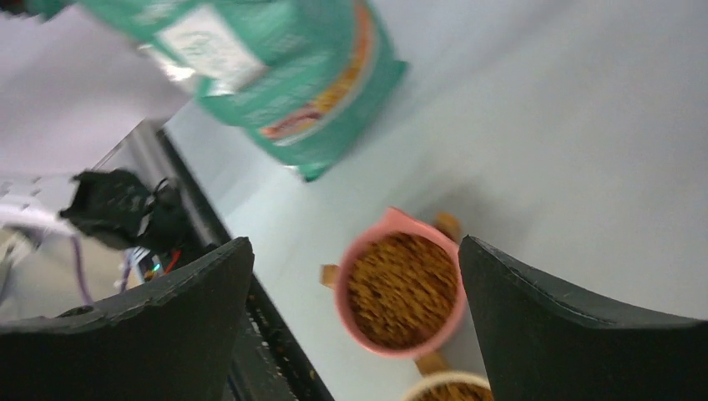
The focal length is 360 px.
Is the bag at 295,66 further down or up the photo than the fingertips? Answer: Up
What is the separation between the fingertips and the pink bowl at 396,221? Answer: About 20.5 centimetres
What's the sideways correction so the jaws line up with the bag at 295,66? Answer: 4.8 centimetres to the left
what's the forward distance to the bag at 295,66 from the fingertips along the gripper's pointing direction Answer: About 18.2 centimetres
